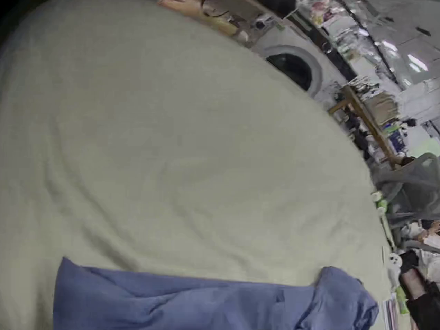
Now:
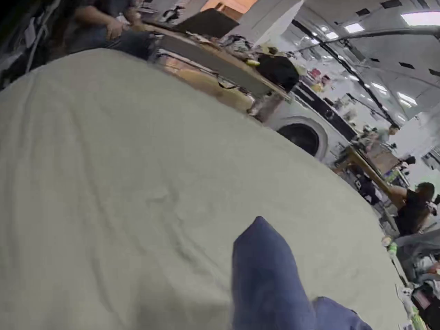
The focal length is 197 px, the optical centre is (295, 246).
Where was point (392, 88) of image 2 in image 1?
[403, 49]
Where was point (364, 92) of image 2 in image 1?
[372, 49]
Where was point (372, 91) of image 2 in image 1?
[381, 49]
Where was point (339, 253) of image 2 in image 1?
[318, 199]
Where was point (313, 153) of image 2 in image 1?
[305, 86]
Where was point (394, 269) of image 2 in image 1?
[382, 230]
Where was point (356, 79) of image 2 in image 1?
[365, 34]
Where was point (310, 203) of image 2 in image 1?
[285, 131]
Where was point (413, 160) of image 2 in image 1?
[413, 123]
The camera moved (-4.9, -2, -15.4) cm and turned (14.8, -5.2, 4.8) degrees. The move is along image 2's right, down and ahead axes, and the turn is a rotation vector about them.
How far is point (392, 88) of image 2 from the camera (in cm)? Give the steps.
In image 1: (403, 49)
Lens distortion: too large to triangulate
Estimated depth ~ 540.1 cm
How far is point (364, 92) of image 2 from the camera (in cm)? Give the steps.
In image 1: (372, 49)
Lens distortion: too large to triangulate
Estimated depth ~ 579.0 cm
